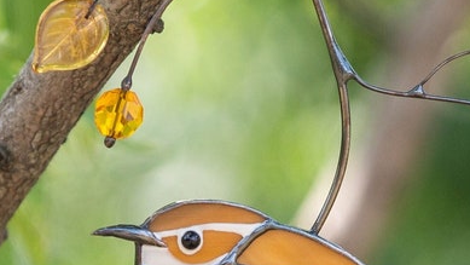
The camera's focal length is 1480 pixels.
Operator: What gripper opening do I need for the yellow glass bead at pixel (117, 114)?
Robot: 11mm
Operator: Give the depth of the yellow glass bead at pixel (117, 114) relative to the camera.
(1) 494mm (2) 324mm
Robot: (2) 324mm
